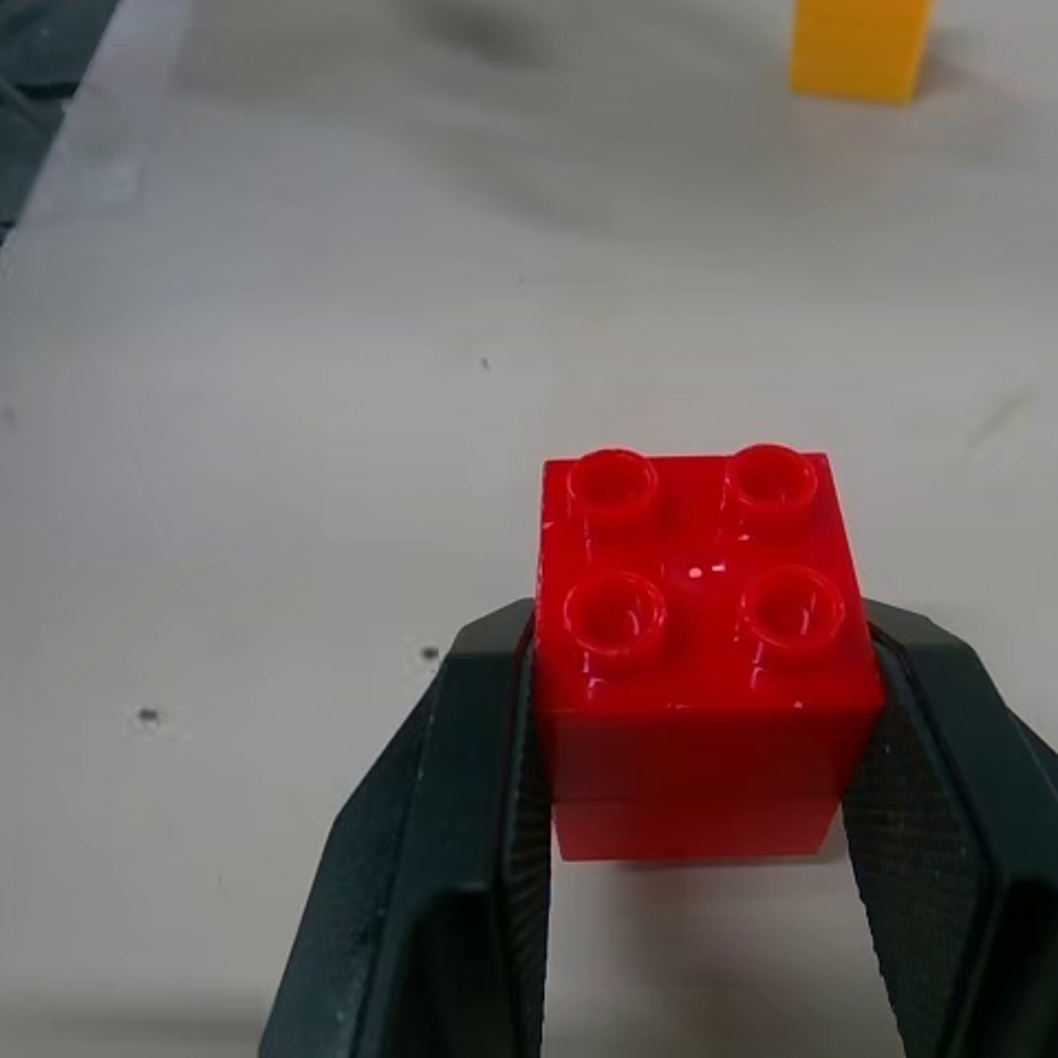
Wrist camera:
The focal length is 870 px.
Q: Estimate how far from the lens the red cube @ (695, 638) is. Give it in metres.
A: 0.077
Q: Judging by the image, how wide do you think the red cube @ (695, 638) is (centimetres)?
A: 2.9
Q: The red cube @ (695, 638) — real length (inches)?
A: 1.7
